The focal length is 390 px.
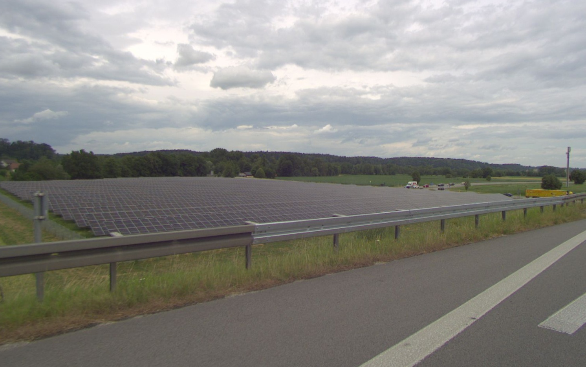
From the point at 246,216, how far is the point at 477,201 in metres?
55.1

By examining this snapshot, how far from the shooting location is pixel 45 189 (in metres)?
4.82

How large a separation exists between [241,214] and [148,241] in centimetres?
2075

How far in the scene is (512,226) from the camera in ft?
35.9

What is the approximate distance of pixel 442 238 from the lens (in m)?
8.55

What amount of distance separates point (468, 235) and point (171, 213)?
203 ft

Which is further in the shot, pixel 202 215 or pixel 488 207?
pixel 202 215

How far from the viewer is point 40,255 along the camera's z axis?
45.2 meters

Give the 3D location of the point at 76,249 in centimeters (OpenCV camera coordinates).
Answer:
(-2630, 773, 4801)

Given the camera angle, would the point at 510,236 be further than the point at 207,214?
No

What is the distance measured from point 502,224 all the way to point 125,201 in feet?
263

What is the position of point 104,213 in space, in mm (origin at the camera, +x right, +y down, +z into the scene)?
(-28598, 4394, 59861)

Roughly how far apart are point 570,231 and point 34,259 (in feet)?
162

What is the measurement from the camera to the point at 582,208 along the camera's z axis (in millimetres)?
18349

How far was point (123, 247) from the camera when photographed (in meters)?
42.9

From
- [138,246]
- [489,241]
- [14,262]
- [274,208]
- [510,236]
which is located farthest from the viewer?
[274,208]

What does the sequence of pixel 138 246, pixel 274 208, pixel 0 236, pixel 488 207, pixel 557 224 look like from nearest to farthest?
1. pixel 488 207
2. pixel 557 224
3. pixel 138 246
4. pixel 0 236
5. pixel 274 208

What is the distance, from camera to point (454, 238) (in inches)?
351

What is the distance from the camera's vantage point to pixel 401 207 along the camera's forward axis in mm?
8710

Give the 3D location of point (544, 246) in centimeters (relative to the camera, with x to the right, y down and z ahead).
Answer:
(537, 130, 826)

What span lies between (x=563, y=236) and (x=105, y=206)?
7156 cm

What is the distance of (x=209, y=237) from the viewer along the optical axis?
58.9m

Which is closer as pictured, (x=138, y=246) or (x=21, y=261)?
(x=21, y=261)
